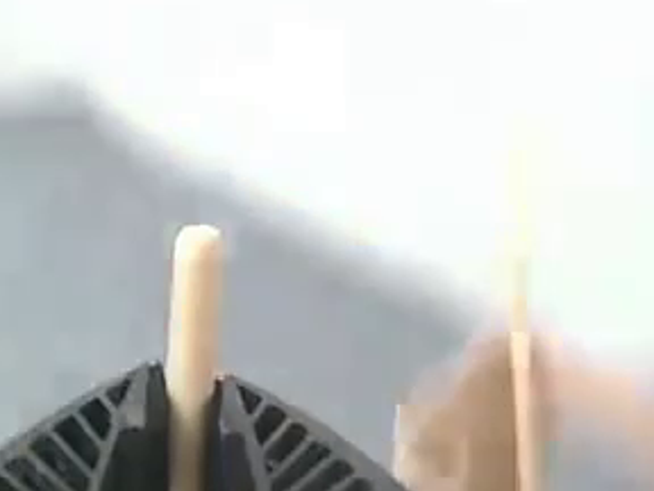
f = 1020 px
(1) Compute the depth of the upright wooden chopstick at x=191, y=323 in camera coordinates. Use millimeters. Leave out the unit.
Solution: 121
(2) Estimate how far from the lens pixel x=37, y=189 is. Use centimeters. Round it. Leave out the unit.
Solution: 59
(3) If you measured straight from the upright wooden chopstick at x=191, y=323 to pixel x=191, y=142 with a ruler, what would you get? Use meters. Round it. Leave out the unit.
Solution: 0.53
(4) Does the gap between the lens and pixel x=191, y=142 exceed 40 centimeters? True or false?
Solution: True
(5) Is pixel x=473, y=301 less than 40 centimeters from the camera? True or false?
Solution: False
